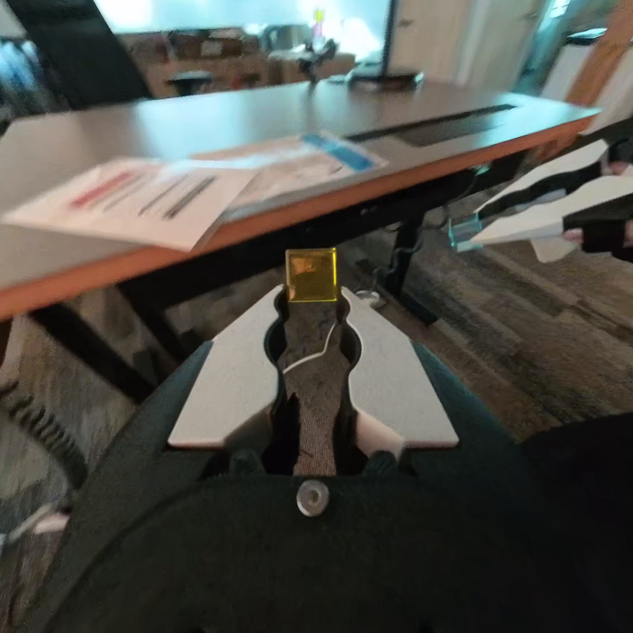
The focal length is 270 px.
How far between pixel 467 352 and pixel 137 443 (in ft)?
4.344

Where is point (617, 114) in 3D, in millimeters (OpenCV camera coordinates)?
(3107, -2088, 2746)

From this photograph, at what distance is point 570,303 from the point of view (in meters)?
1.350

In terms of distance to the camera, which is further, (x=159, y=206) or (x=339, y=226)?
(x=339, y=226)

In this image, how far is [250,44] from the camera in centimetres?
213.7

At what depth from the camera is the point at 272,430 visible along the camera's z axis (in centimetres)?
7.1

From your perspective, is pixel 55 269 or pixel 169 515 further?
pixel 55 269

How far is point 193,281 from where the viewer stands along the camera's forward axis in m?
0.401

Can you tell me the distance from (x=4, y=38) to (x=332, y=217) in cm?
238.5

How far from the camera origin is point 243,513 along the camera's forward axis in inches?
1.88

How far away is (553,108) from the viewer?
0.629 meters

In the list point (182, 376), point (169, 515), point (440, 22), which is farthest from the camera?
point (440, 22)

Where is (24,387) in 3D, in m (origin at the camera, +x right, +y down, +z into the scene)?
(-1.202, 0.294, 1.094)

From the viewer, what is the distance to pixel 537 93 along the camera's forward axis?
4.122 m

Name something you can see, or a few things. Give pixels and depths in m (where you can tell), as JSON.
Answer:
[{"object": "long table", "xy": [239, 113], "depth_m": 0.651}, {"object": "yellow transparent cube", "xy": [311, 275]}, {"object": "brown carpet", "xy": [497, 325], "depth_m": 1.265}, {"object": "white cable", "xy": [315, 356]}]

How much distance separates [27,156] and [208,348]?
70.2cm

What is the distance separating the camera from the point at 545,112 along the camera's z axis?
61.1 centimetres

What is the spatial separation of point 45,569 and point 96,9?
2026 millimetres
